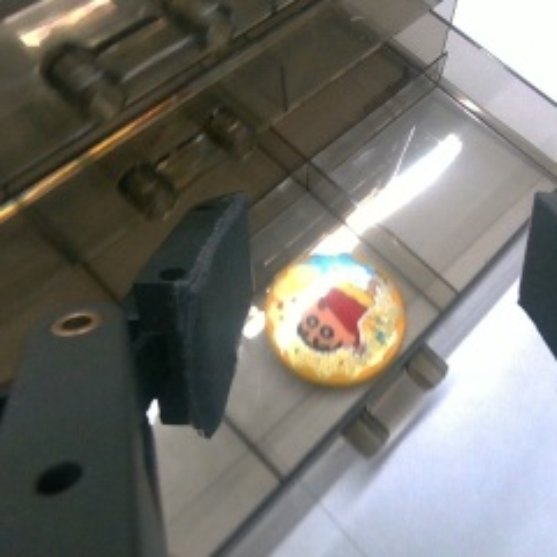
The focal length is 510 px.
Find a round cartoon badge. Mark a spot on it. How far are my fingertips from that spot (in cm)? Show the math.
Where the fingertips would meet: at (379, 256), depth ≈ 10.8 cm
Round cartoon badge: at (335, 312), depth ≈ 15.6 cm
Forward = object depth - fingertip depth = 15.6 - 10.8 = 4.8 cm
Right of the fingertips ≈ -1.2 cm
Down from the fingertips ≈ 1.5 cm
Total distance = √(forward² + right² + down²) = √(4.8² + (-1.2)² + 1.5²) = 5.2 cm
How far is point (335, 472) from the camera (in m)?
0.144
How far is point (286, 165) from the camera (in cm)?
16.5
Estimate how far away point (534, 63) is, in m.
0.214
